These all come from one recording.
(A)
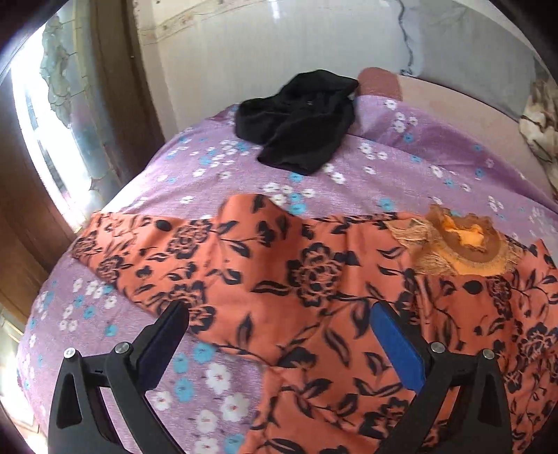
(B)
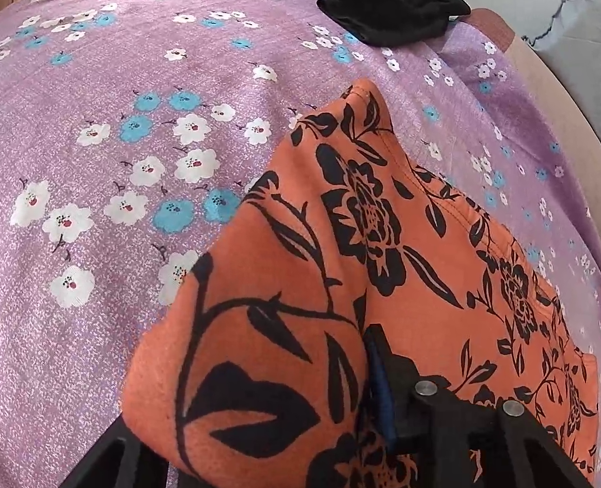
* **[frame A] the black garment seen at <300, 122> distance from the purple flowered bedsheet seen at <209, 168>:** 19.8 cm
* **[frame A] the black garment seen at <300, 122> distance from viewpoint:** 35.6 cm
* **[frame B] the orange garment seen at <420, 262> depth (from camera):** 15.6 cm
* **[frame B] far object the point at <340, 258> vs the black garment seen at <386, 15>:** the black garment seen at <386, 15>
